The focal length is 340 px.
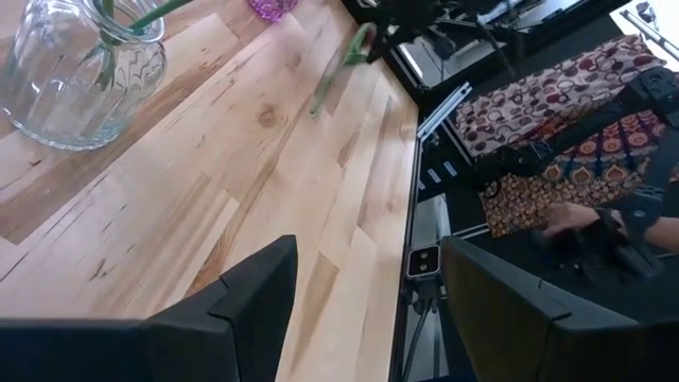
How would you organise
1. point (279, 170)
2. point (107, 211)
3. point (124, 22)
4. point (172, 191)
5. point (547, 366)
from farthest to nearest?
point (279, 170) → point (172, 191) → point (107, 211) → point (124, 22) → point (547, 366)

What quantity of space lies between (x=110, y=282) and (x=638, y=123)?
2.963 meters

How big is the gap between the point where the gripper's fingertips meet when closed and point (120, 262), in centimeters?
18.7

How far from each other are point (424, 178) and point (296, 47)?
52.2 centimetres

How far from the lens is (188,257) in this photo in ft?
0.825

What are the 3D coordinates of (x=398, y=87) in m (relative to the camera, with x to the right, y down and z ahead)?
(0.118, -0.220, 0.713)

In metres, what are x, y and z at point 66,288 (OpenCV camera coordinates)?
(-0.156, 0.054, 0.192)

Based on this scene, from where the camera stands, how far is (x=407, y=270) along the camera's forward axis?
45.0 cm

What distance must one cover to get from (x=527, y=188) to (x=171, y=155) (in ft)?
9.007

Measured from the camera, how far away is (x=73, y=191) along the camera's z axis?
8.31 inches

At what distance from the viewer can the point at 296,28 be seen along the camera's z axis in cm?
49.0

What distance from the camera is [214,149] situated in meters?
0.303

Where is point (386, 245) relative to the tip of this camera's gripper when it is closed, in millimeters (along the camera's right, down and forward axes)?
(49, 50, 347)

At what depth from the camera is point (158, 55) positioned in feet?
0.636

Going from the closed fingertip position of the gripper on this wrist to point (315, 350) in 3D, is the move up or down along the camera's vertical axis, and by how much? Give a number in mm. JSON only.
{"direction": "down", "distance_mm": 123}

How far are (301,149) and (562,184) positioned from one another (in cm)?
253.4

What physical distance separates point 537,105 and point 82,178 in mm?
3583

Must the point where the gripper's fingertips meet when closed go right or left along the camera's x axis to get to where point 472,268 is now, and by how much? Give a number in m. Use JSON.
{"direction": "right", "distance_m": 0.022}

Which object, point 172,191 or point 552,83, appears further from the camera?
point 552,83

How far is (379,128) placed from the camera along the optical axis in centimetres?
57.4

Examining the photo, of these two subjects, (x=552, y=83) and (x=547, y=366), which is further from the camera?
(x=552, y=83)

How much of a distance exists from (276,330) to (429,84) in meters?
0.767

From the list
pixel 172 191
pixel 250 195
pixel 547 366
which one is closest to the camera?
pixel 547 366

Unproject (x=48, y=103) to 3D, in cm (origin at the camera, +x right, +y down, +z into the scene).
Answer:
(-16.0, -4.9, 18.6)

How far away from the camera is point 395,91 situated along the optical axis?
2.277 ft

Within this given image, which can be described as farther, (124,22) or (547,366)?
(124,22)

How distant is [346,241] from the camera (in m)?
0.396
